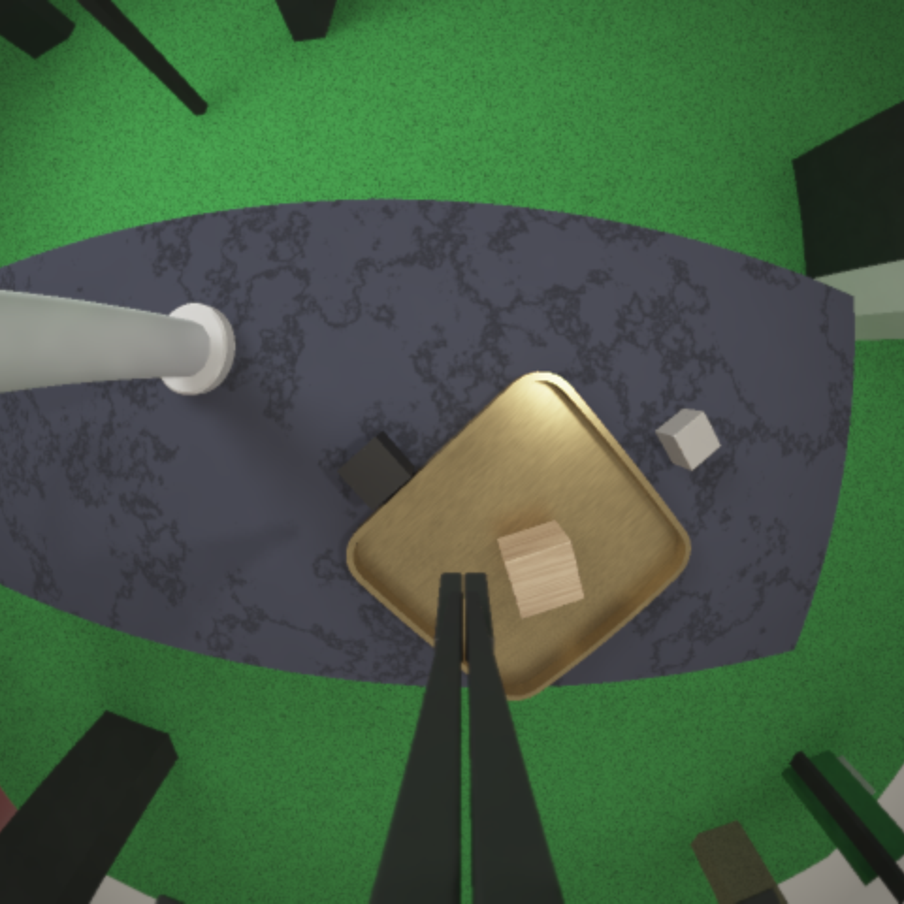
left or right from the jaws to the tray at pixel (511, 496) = right
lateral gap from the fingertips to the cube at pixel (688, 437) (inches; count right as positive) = 8.2
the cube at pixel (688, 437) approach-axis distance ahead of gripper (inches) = 8.6
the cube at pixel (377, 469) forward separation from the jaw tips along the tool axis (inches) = 8.0
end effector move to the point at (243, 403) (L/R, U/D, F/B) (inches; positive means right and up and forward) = (-8.3, 2.0, 9.6)
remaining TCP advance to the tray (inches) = 9.8
